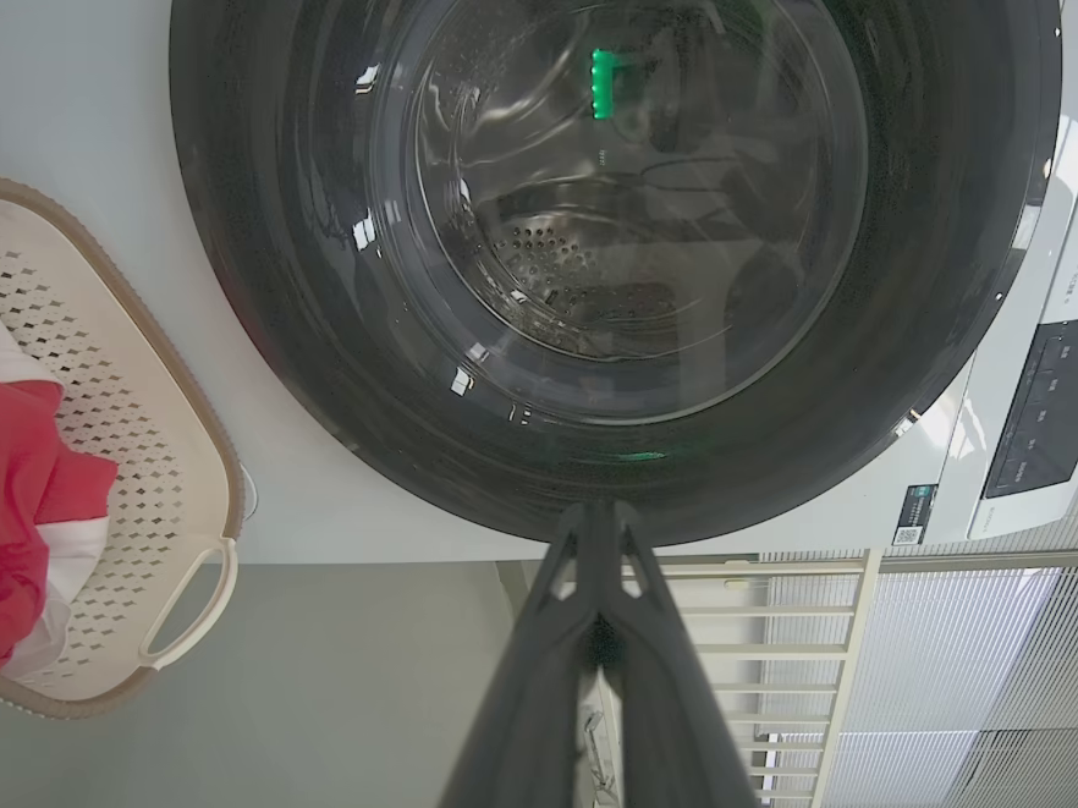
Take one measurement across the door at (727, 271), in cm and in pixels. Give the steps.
Actual size ≈ 46.7 cm
Edges: (214, 271), (1016, 271)
Size in the image = 1016 − 214 = 802 px
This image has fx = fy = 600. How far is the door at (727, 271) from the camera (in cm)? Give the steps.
Distance = focal length × actual size / size in the image = 600 × 46.7 / 802 = 34.9 cm
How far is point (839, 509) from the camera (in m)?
0.482
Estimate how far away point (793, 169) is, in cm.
35.1
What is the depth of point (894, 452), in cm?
45.1
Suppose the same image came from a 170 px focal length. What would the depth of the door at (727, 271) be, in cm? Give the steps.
Distance = focal length × actual size / size in the image = 170 × 46.7 / 802 = 9.9 cm
